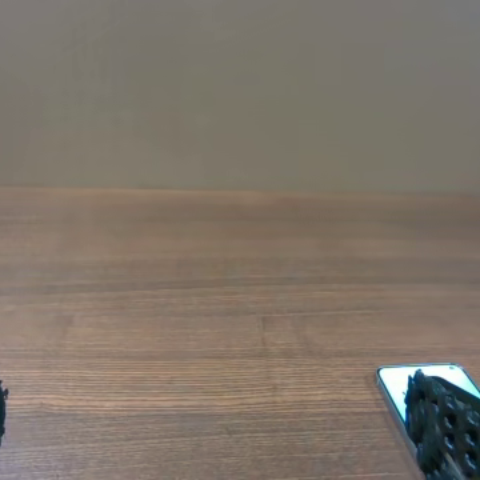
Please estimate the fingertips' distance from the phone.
27.5 centimetres
